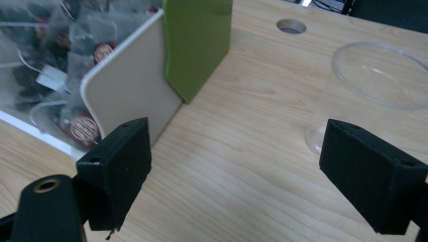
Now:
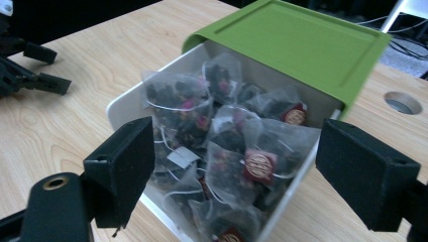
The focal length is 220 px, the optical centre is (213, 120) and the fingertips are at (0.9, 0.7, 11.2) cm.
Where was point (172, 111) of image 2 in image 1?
[24, 29]
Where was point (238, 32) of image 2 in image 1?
out of view
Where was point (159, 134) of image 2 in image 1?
[19, 56]
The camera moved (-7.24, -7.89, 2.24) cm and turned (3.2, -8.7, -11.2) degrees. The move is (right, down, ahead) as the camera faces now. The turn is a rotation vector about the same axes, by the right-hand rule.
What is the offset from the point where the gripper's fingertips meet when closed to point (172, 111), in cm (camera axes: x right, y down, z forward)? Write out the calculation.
In image 1: (24, 29)
Lens distortion: small
Without the rotation = (24, 29) rotated by (-3.2, 8.7, 11.2) degrees = (96, 24)
Shift in y = 24 − 111 = -87 px
Pixels from centre = 24 − 120 = -96 px
Depth = (focal length × move down − pixels from centre × move ahead) ÷ shift = (220 × (-7.89) − (-96) × 2.24) ÷ (-87) = (-1735.8 − (-215.04)) ÷ (-87) = -1520.76 ÷ (-87) = 17.5 cm
Right of the camera = (x − centre x) × depth ÷ focal length = (172 − 213) × 17.5 ÷ 220 = -3.3 cm
Down from the camera = (y − centre y) × depth ÷ focal length = (111 − 120) × 17.5 ÷ 220 = -0.7 cm
Offset = (right, down, depth) − fingertips = (-3.3, -0.7, 17.5) − (0.9, 0.7, 11.2) = (-4.2, -1.4, 6.3) cm
Between the fingers? no
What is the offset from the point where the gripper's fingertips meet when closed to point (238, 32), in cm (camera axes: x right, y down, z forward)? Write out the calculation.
In image 1: out of view, so can't triangulate
Depth by eye ≈ 20.5 cm
Right of the camera = (x − centre x) × depth ÷ focal length = (238 − 213) × 20.5 ÷ 220 = 2.3 cm
Down from the camera = (y − centre y) × depth ÷ focal length = (32 − 120) × 20.5 ÷ 220 = -8.2 cm
Offset = (right, down, depth) − fingertips = (2.3, -8.2, 20.5) − (0.9, 0.7, 11.2) = (1.4, -8.9, 9.3) cm
Between the fingers? no
